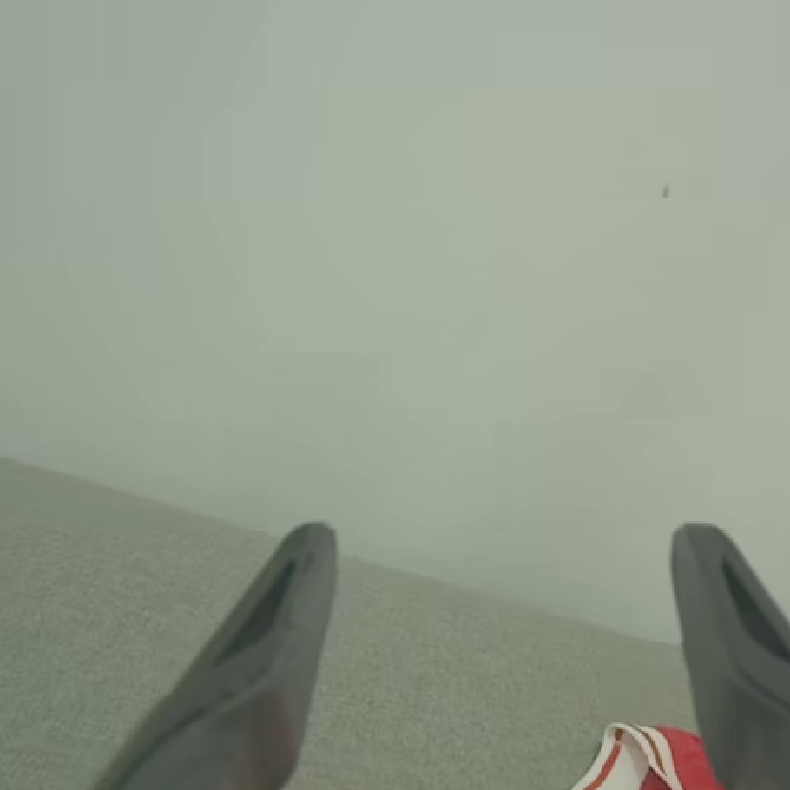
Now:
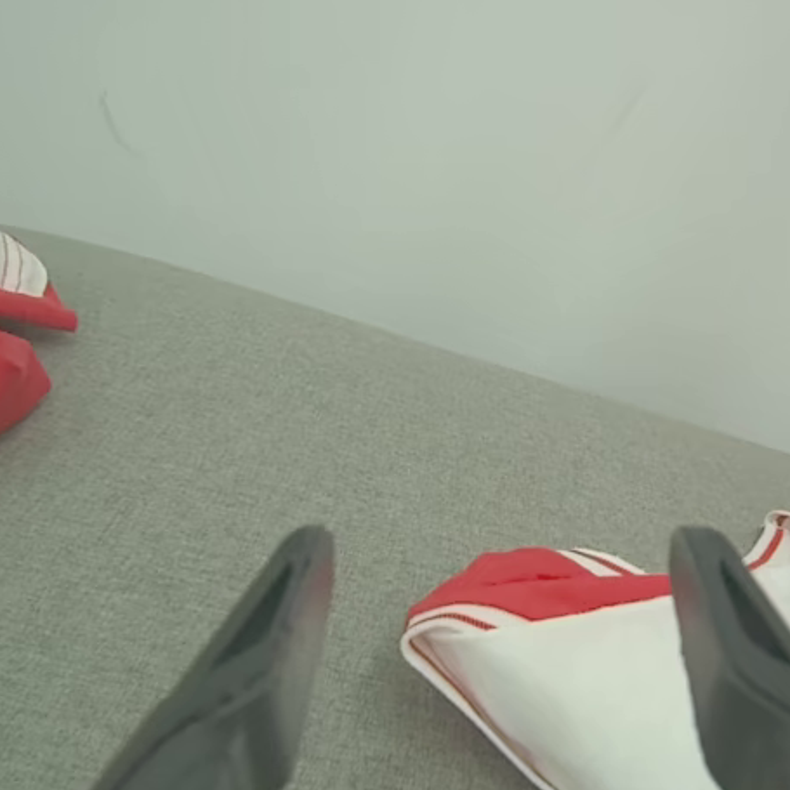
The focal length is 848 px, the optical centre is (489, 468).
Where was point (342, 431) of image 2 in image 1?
[174, 664]
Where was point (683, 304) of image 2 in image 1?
[540, 488]
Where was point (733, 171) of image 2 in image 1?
[580, 368]
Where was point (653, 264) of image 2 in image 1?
[511, 451]
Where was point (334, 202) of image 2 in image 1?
[197, 393]
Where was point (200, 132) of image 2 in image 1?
[63, 326]
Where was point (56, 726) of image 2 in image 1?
out of view
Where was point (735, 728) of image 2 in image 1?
on the gripper
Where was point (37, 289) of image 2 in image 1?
out of view
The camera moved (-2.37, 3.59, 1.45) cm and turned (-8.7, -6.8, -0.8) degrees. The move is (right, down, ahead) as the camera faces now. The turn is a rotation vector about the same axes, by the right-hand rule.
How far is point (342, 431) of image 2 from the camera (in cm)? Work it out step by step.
Same point in image 1: (174, 664)
Lens distortion: small
Corrected for the turn = (174, 664) rotated by (8.7, 6.8, 0.8) degrees = (288, 524)
Parallax in y = 524 − 431 = 93 px
Pixels from centre = 524 − 468 = 56 px
Depth = (focal length × move down − pixels from centre × move ahead) / parallax = (848 × 3.59 − 56 × 1.45) / 93 = (3044.32 − 81.2) / 93 = 2963.12 / 93 = 31.9 cm
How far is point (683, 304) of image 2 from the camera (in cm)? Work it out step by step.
Same point in image 1: (540, 488)
Lens distortion: small
Corrected for the turn = (540, 488) rotated by (8.7, 6.8, 0.8) degrees = (644, 359)
Parallax in y = 359 − 304 = 55 px
Pixels from centre = 359 − 468 = -109 px
Depth = (focal length × move down − pixels from centre × move ahead) / parallax = (848 × 3.59 − (-109) × 1.45) / 55 = (3044.32 − (-158.05)) / 55 = 3202.37 / 55 = 58.2 cm
